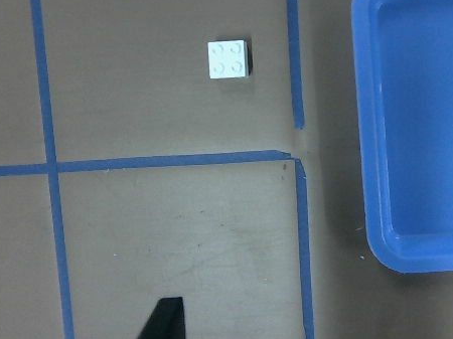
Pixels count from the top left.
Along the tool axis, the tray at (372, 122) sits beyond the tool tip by 0.261 metres.
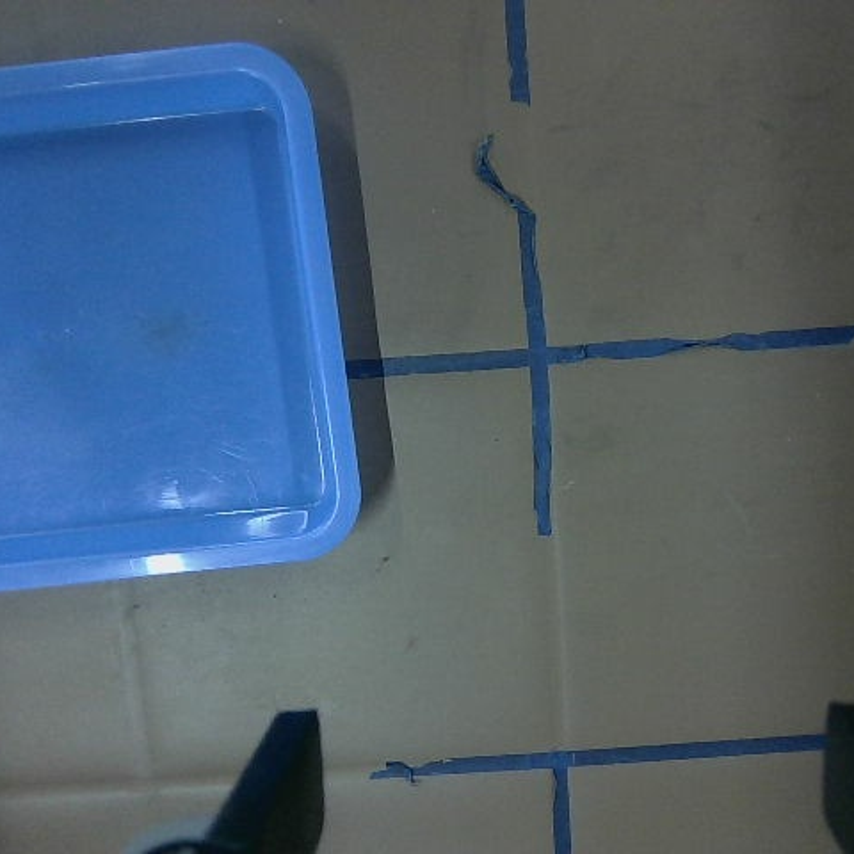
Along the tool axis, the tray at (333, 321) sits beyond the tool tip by 0.273 metres.
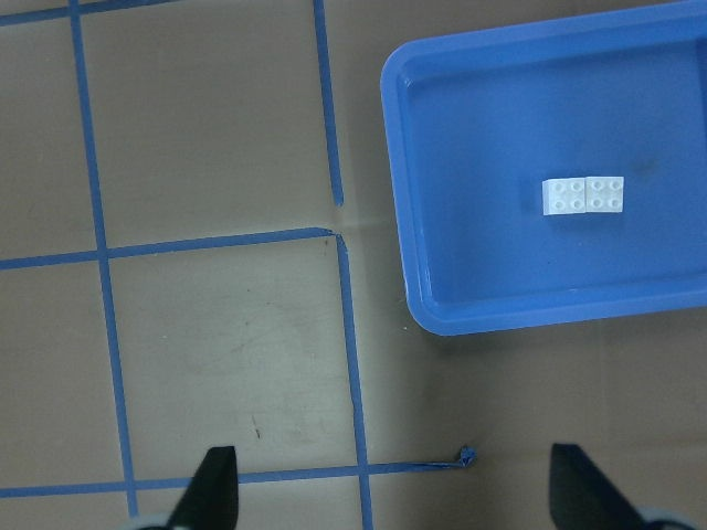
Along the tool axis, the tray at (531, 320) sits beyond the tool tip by 0.298 metres.
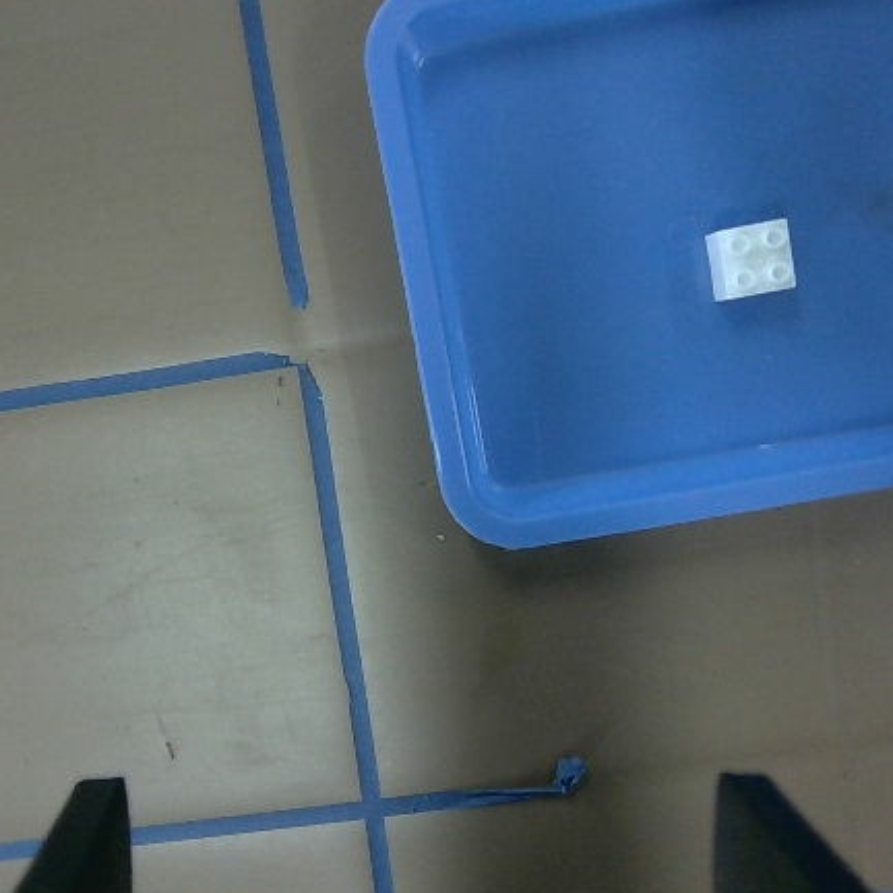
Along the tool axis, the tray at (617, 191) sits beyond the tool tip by 0.321 metres.
